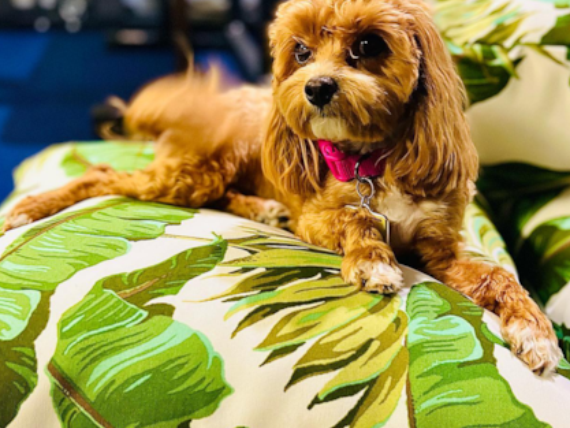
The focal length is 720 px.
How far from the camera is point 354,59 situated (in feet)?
2.37

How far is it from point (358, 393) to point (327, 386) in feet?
0.10

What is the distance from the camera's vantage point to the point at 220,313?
0.74 m

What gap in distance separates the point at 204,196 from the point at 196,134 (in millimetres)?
87

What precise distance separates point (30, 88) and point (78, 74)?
256 millimetres

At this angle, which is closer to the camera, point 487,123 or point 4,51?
point 487,123

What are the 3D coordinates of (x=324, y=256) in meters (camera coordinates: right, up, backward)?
(0.05, -0.05, -0.84)

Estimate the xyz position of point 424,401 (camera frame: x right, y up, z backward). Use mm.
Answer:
(134, -180, -682)

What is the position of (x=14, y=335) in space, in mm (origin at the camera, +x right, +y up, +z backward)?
(-275, -124, -750)

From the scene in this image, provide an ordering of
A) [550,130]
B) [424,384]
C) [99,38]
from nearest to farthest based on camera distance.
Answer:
1. [424,384]
2. [550,130]
3. [99,38]

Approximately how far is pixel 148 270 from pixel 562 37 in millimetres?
792

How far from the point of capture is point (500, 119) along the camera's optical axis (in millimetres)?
1201

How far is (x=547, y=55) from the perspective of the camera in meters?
1.17

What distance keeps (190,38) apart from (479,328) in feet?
8.55

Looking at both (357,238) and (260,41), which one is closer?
(357,238)

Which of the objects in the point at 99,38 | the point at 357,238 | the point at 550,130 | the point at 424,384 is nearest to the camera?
the point at 424,384

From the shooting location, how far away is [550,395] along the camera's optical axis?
0.69m

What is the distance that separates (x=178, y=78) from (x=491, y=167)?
0.58 m

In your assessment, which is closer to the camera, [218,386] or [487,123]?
[218,386]

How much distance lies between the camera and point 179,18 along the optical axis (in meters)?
2.83

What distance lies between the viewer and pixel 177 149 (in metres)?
1.03

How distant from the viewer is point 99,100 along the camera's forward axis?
2904mm

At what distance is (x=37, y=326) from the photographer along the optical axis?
756 millimetres
